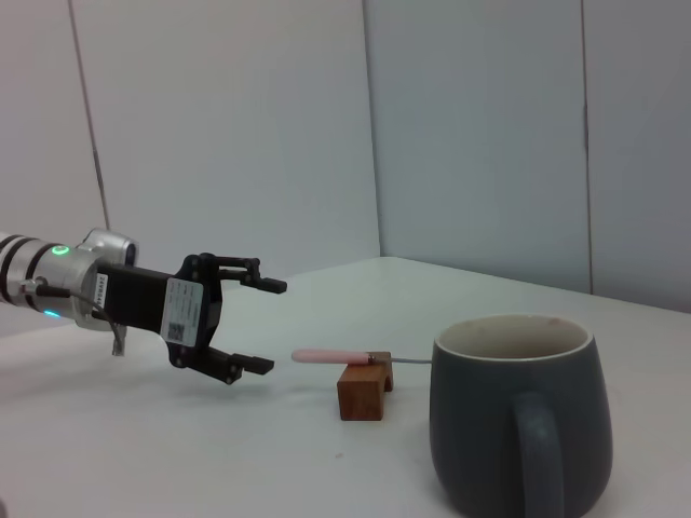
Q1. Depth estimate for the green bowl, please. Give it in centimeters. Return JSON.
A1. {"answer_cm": null}

Q2. The point at (176, 82) from the point at (537, 244), distance in centimeters? Return JSON.
A2. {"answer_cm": 50.3}

Q3. Find the block and give the pixel. Return JSON.
A3. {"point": [364, 393]}

